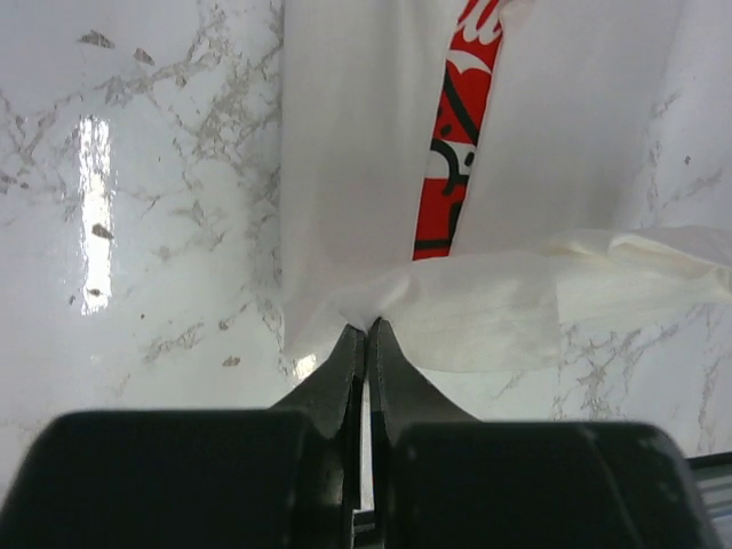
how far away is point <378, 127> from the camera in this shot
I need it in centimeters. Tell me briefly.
Maybe 25.8 cm.
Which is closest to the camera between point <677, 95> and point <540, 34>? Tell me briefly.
Point <540, 34>, it seems.
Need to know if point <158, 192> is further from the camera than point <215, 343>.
No.
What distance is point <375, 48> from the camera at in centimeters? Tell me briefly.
That's 24.3 cm.
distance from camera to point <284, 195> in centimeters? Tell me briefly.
About 25.4 cm.
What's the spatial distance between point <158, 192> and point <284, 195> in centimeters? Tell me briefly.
About 6.6 cm.
